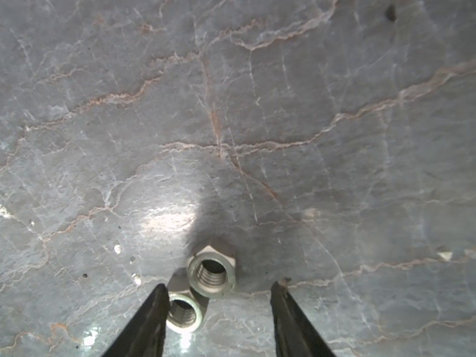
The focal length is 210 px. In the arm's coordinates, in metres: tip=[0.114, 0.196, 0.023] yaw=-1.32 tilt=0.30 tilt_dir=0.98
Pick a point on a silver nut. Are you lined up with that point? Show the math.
Silver nut: at (211, 261)
Where the gripper would land: (219, 279)
Error right in the image ≈ -0.006 m
Error up in the image ≈ 0.006 m
Image right, in the arm's axes = (cos(yaw), sin(yaw)) = (cos(-1.32), sin(-1.32)) = (0.248, -0.969)
Image up, in the arm's axes = (-sin(yaw), cos(yaw)) = (0.969, 0.248)
Move = error right × image right + error up × image up = -0.006 × (0.248, -0.969) + 0.006 × (0.969, 0.248) = (0.004, 0.007) m
Goal = tip + move = (0.114, 0.196) + (0.004, 0.007) = (0.118, 0.203) m
Distance to move = √(0.004² + 0.007²) = 0.008 m
Lined up (within 0.02 m)? 0.008 < 0.02, so yes
